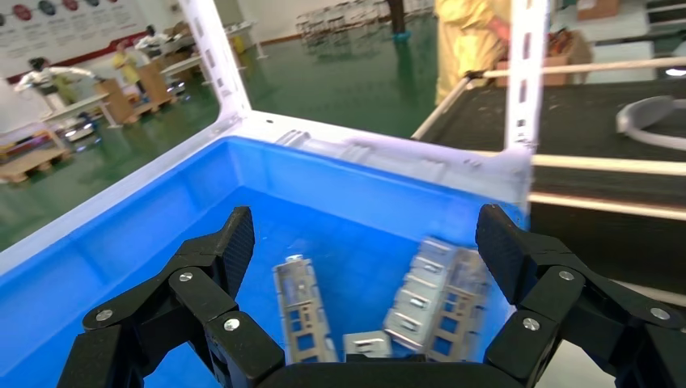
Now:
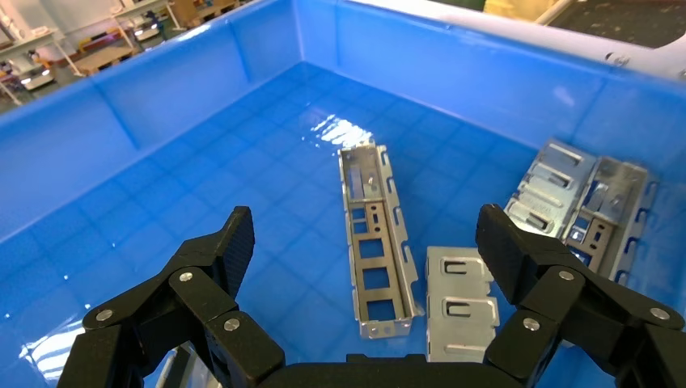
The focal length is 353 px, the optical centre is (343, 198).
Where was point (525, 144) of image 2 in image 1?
[410, 239]
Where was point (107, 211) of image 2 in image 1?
hidden
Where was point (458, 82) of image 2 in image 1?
[359, 200]
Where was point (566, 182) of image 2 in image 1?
[438, 269]
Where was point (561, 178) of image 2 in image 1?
[434, 266]
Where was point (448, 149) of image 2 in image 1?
[358, 251]
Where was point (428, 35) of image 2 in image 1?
[332, 170]
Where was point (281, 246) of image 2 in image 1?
hidden
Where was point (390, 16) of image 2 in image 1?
[304, 157]
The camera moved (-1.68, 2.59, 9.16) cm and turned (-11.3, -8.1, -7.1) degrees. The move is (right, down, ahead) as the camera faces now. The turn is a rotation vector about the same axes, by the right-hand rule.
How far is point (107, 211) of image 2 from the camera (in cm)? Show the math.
Match in image 1: hidden, so can't triangulate
Estimated depth ≈ 25.8 cm
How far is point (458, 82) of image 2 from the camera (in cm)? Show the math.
Match in image 1: (359, 200)
Lens distortion: small
Corrected for the turn = (359, 200) rotated by (11.3, 8.1, 7.1) degrees = (415, 134)
Shift in y = 134 − 82 = 52 px
Pixels from centre = 134 − 198 = -64 px
Depth = (focal length × move down − pixels from centre × move ahead) / shift = (353 × 2.59 − (-64) × 9.16) / 52 = (914.27 − (-586.24)) / 52 = 1500.51 / 52 = 28.9 cm
